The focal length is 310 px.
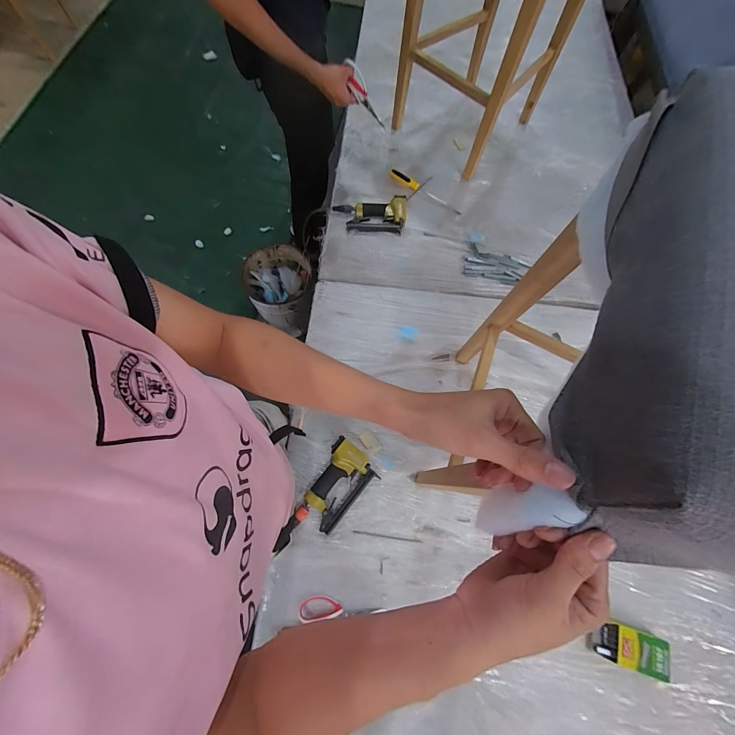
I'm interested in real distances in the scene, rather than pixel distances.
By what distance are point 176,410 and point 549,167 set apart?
1.500 m

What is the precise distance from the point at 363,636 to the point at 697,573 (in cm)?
92.8

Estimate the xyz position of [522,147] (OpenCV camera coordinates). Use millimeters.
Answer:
(602, -852, 1218)

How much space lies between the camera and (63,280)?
0.176 meters

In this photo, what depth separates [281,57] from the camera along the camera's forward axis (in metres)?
0.796

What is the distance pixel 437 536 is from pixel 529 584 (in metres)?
0.596

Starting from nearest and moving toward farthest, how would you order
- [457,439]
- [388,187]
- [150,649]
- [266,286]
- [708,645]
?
[150,649] → [457,439] → [708,645] → [388,187] → [266,286]

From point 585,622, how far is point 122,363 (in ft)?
1.151

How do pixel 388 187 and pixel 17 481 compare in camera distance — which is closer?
pixel 17 481

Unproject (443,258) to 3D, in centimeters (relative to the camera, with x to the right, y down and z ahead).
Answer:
(24.3, -34.8, 100.9)

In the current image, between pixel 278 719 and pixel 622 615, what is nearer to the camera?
pixel 278 719

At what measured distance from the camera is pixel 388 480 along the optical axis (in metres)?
0.784

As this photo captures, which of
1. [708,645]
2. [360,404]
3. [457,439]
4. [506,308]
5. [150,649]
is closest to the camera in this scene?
[150,649]

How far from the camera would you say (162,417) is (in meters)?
0.216

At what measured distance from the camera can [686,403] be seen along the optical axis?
0.544 ft

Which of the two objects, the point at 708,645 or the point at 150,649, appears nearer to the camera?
the point at 150,649

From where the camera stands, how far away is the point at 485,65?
4.377ft

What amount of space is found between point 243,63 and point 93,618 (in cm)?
119.3

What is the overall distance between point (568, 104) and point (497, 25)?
0.545 meters

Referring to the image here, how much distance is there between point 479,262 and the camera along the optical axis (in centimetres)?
100.9

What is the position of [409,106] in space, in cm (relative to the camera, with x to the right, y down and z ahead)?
(16.3, -101.6, 122.6)

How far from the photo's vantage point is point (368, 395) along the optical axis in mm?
286

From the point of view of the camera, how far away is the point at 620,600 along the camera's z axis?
708 mm
